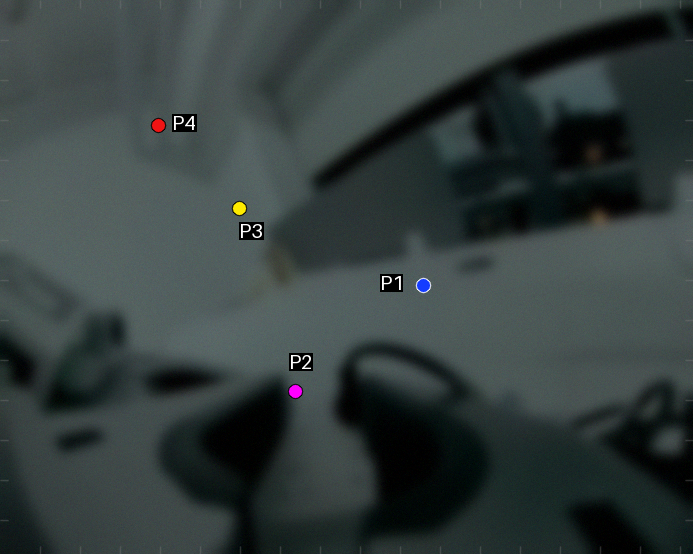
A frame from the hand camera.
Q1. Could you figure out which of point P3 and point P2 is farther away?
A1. point P3

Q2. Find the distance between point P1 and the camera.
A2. about 14.1 in

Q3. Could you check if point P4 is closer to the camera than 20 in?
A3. no

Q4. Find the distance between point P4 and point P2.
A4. about 68.9 in

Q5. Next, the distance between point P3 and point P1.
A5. about 50.3 in

